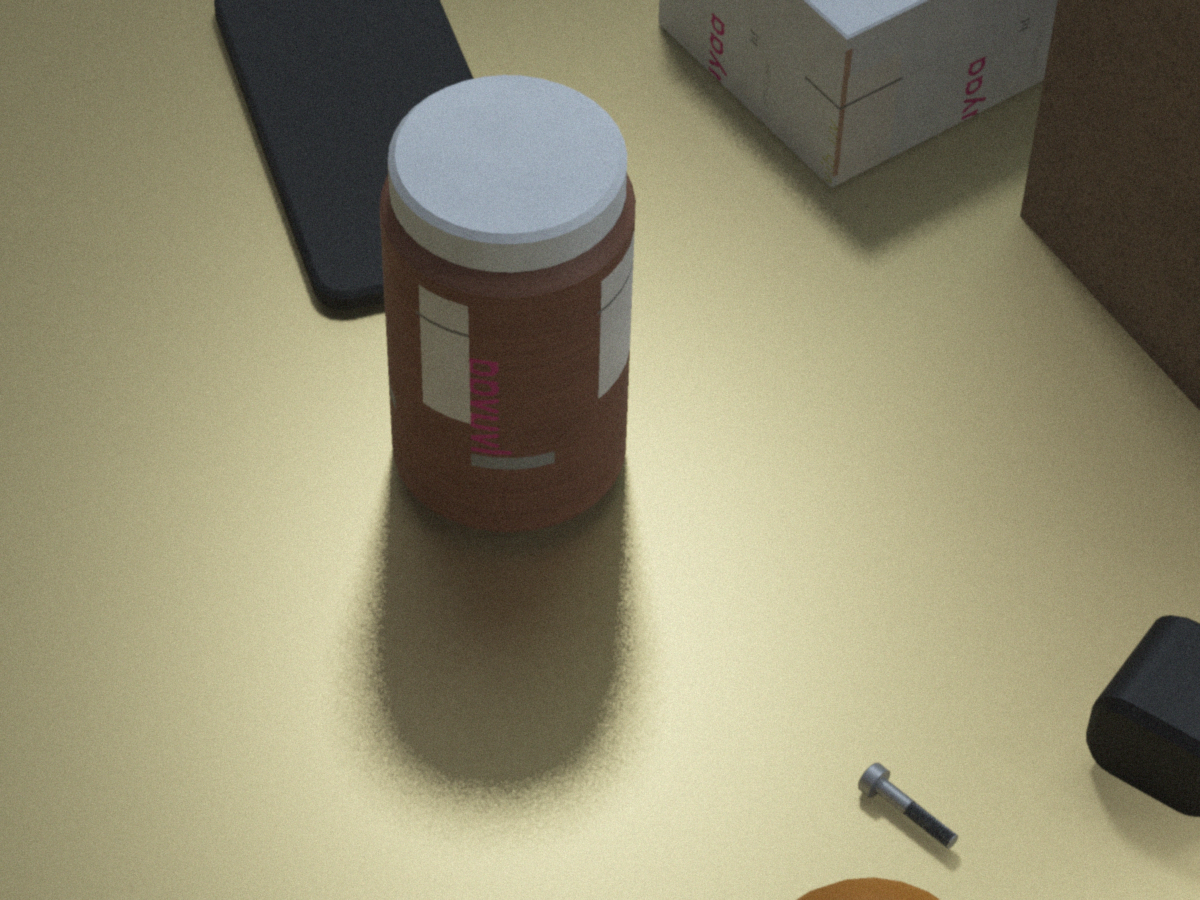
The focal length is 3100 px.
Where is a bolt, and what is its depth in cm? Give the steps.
Pixel: (905, 804)
Endpoints: (864, 771), (953, 843)
Span in the image = sqrt((953 - 864)^2 + (843 - 771)^2) = 114 px
True span: about 3.2 cm
Depth = focal length * true span / span in the image = 3100 * 3.2 / 114 = 87.0 cm
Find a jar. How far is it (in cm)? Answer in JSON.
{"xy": [508, 301], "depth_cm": 84.6}
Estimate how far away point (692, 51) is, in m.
1.065
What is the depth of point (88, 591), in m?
0.914
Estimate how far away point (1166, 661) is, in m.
0.862
